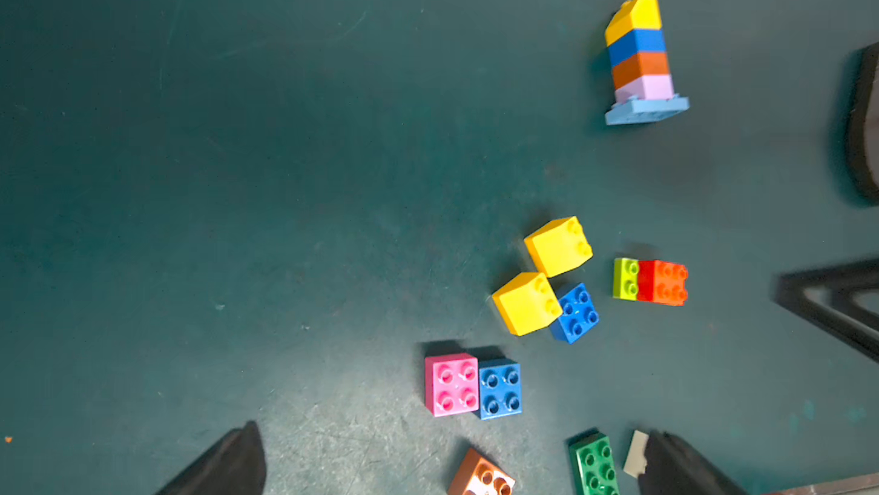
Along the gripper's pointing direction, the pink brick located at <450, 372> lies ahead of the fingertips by 12.9 centimetres.
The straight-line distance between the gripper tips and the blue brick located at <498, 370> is 18.4 centimetres.
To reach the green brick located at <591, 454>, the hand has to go right.
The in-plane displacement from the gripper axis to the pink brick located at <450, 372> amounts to 0.2 centimetres left and 10.4 centimetres down.
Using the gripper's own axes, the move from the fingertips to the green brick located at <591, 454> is 10.1 centimetres right, 18.6 centimetres down and 13.5 centimetres forward.
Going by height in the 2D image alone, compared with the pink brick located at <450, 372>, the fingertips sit lower.
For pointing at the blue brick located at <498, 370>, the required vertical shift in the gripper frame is down.
